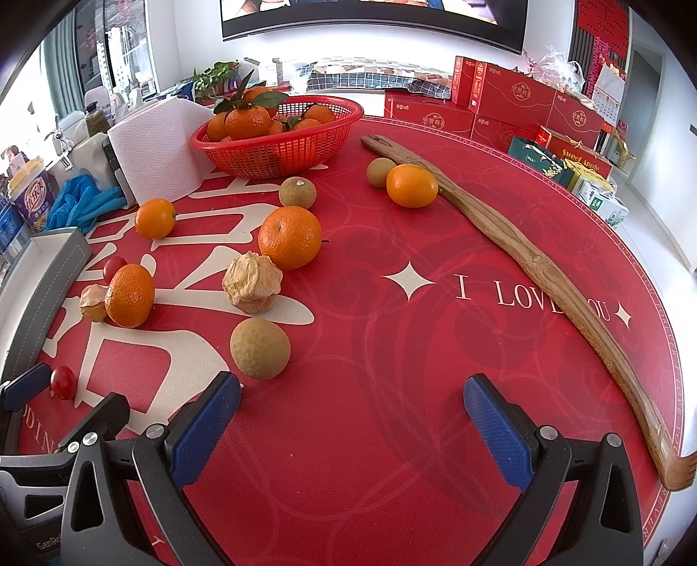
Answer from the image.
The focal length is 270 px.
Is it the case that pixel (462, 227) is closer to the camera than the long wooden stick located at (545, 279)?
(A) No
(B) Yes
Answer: A
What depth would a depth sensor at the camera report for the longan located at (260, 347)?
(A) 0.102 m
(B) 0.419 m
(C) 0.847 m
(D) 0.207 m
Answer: A
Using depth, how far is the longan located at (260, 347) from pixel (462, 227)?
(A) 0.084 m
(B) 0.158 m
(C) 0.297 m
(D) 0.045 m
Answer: B
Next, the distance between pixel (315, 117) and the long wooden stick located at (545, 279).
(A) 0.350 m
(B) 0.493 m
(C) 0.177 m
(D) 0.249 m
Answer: D
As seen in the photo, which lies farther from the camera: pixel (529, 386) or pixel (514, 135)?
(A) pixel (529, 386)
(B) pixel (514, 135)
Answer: B
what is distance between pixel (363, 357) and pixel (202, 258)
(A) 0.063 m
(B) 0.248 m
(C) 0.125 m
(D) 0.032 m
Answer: C
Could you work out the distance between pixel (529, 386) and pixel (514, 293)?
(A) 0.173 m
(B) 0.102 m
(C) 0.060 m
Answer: C
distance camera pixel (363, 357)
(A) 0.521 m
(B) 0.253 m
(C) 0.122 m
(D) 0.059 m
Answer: C
